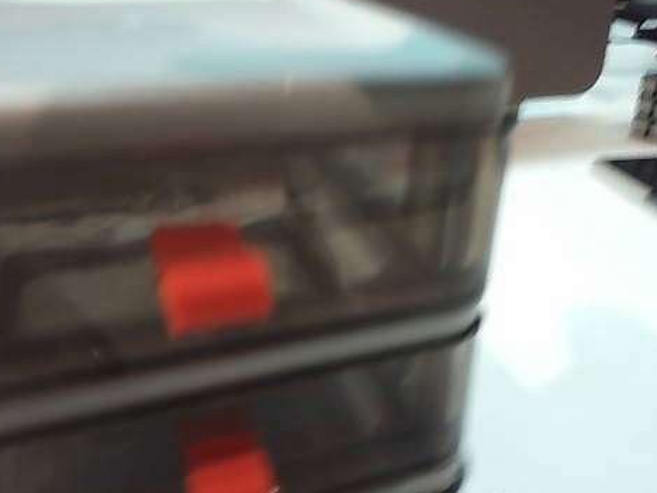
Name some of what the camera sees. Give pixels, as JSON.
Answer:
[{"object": "drawer", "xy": [203, 62]}]

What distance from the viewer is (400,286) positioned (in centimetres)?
12.3

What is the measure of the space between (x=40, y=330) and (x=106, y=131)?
0.036 meters

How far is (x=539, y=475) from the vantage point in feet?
0.742

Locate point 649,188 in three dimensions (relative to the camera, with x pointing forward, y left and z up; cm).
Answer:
(46.0, -23.7, 4.4)

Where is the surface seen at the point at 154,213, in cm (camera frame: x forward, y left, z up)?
(10.4, 2.7, 0.5)

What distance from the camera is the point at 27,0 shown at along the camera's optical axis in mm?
187

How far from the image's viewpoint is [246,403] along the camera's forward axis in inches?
4.94

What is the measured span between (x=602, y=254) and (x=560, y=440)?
18.0cm

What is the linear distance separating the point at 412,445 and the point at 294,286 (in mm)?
54

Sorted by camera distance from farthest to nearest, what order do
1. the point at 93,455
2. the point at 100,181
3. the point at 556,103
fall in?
the point at 556,103 > the point at 93,455 > the point at 100,181

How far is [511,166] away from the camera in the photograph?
0.533 metres

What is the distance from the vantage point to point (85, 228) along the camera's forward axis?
0.103 metres

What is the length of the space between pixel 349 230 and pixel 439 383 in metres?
0.047

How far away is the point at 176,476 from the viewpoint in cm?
12.9

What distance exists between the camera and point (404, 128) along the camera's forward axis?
0.108 meters

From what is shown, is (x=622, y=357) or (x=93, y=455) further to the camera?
(x=622, y=357)

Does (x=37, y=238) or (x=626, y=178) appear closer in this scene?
(x=37, y=238)
